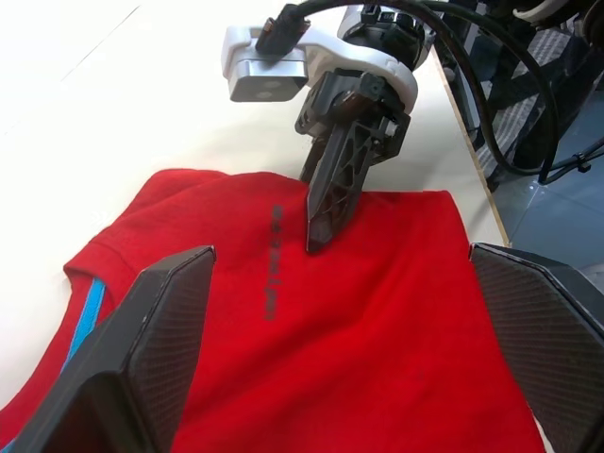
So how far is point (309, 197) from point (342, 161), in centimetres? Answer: 2.7 cm or so.
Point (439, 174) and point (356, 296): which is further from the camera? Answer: Point (439, 174) is the more distant one.
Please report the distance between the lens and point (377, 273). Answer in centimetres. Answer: Roughly 20.3 cm from the viewpoint.
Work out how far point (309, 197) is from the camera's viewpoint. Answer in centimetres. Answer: The depth is 20.8 cm.
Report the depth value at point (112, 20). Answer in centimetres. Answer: Close to 47.5 cm.
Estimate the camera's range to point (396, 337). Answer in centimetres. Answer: 18.2 cm.
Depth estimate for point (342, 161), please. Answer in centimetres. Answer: About 20.1 cm.
